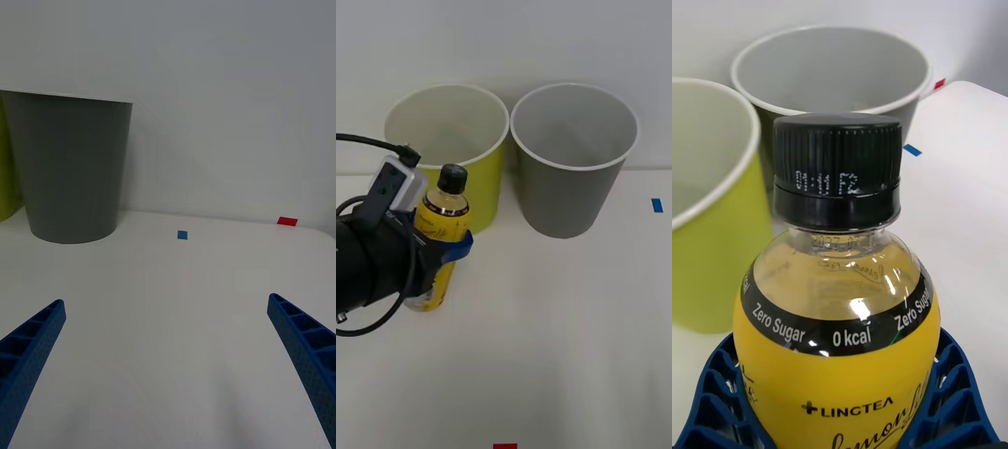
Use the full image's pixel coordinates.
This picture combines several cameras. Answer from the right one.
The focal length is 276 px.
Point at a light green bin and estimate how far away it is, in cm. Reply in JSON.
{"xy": [714, 267], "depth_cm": 22.6}
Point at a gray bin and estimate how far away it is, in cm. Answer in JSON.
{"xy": [833, 70], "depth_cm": 37.3}
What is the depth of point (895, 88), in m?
0.350
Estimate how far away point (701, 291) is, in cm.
24.2
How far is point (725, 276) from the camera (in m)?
0.249
